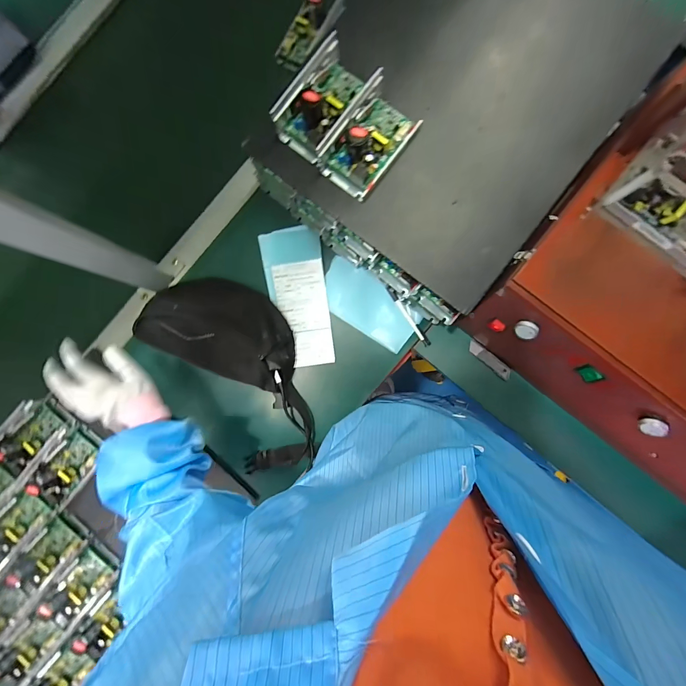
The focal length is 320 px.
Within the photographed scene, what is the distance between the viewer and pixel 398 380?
1.280m

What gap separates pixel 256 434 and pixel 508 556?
0.459 metres

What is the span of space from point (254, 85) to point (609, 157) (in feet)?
1.906

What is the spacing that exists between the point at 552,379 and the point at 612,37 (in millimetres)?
468

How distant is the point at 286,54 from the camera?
582mm

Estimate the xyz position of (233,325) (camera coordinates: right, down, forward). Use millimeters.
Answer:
(-179, -29, 530)

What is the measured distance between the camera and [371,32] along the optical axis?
0.617m

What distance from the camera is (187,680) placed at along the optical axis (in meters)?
0.153

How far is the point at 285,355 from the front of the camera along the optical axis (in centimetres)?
54.5

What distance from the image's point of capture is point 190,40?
504mm

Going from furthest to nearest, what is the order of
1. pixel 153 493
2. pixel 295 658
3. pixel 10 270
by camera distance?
pixel 10 270 → pixel 153 493 → pixel 295 658

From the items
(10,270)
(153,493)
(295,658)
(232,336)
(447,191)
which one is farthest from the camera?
(10,270)

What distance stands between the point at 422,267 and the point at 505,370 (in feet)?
0.779

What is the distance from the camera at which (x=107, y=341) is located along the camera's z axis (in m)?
0.579

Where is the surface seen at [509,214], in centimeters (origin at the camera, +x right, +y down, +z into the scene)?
(22.1, -17.0, 42.8)

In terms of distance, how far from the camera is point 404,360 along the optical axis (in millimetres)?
580

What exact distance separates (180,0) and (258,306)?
471mm

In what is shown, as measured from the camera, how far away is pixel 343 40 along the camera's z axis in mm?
639

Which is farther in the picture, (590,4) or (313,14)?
(313,14)

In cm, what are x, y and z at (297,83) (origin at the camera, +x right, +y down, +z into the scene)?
(-5.6, -32.4, 40.3)

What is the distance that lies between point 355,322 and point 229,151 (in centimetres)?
39.5

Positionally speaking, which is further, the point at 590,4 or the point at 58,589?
the point at 58,589

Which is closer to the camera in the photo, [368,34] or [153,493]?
[153,493]
